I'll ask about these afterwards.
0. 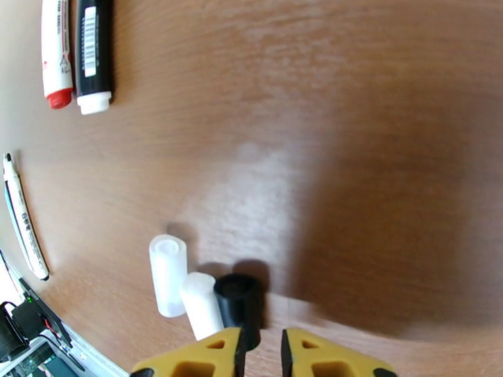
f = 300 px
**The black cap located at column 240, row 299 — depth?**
Around 9.7 cm.

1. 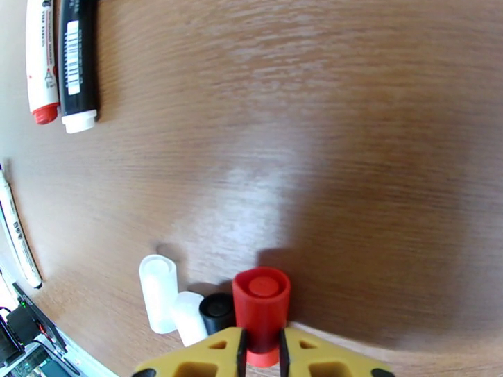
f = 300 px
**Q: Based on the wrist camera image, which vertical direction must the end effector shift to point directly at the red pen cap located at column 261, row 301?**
Up.

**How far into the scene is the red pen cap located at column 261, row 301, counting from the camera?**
Around 8.1 cm.

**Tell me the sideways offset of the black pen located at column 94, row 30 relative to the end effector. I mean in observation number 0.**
Left by 7.2 cm.

